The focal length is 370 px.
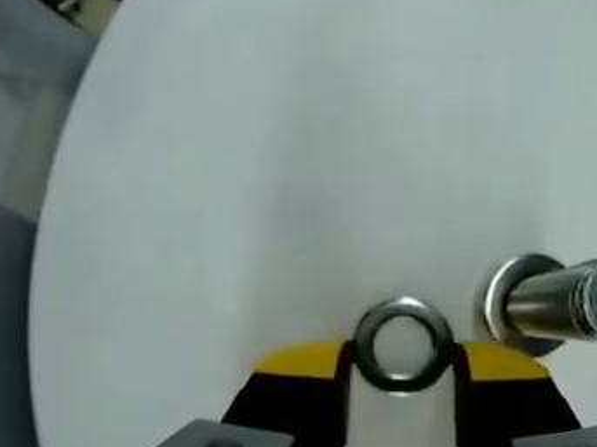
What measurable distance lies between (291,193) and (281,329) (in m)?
0.052

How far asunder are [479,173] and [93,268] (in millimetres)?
179

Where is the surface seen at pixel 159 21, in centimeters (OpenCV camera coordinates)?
(-9.4, -11.9, 19.4)

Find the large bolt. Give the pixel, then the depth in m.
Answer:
(568, 303), 0.059 m

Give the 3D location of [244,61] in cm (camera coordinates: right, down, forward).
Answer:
(-2.9, -7.7, 16.7)

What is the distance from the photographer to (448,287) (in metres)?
0.121

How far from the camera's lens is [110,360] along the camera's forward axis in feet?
0.486

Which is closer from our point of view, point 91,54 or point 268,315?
point 268,315

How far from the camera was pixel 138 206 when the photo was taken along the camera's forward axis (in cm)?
16.1

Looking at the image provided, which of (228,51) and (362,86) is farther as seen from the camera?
(228,51)

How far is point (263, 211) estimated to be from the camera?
0.475 feet

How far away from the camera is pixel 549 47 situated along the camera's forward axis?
13.1 centimetres

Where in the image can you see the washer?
(402,345)

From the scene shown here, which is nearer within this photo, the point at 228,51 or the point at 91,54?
the point at 228,51

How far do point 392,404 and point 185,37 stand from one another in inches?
8.00

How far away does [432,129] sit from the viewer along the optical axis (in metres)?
0.136

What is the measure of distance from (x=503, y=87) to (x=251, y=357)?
0.496 feet

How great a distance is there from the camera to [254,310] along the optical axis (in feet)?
0.448

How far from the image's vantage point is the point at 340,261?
133 mm
